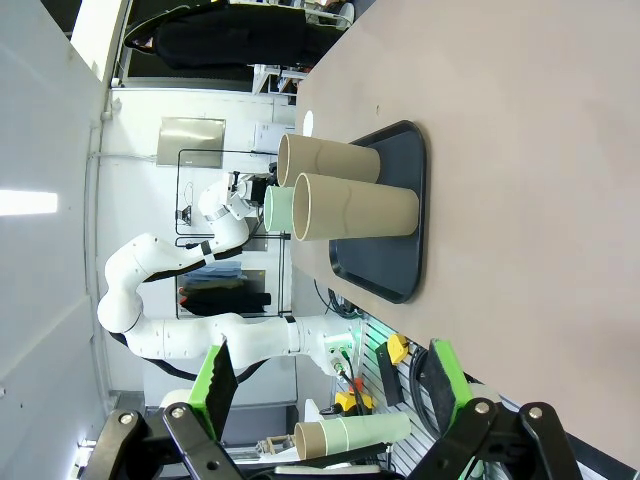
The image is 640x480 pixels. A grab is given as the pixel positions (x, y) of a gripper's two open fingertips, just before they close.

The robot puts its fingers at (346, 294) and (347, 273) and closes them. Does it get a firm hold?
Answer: No

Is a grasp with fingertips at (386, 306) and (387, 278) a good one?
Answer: Yes

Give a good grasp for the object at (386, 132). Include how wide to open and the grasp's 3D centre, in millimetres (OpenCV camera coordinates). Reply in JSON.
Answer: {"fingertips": [[410, 275], [420, 303]], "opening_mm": 45, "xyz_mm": [127, 54, 482]}

